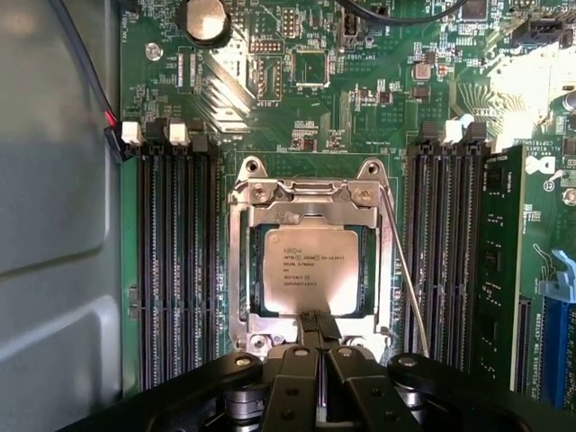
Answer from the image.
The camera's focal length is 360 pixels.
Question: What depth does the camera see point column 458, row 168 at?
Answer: 6.3in.

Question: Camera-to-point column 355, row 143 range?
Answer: 6.5in.

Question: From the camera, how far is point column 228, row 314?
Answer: 6.8in.

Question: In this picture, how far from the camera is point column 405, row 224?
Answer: 6.5in.

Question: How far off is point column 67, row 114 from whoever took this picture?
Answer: 5.2in.

